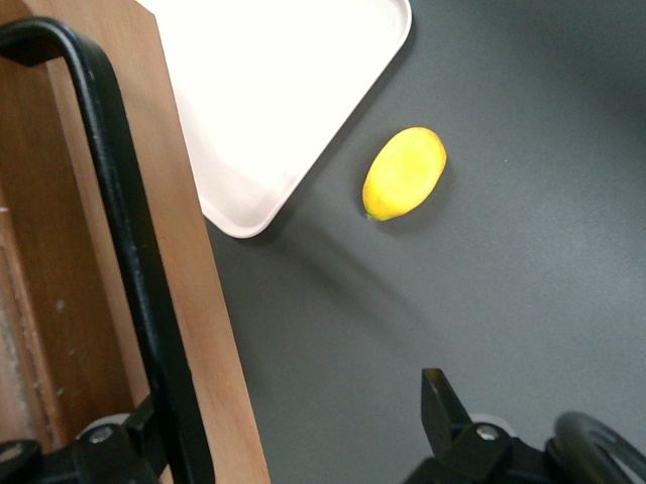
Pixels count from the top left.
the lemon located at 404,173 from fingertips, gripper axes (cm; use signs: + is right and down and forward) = [+7, -9, +17]
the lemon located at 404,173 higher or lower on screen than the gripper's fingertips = higher
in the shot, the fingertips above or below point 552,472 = above
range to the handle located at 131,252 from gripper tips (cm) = 8
